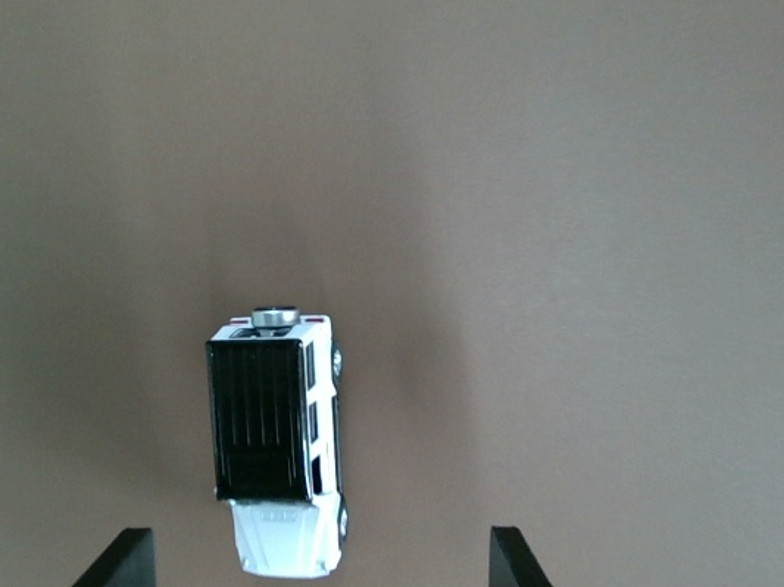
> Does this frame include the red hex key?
No.
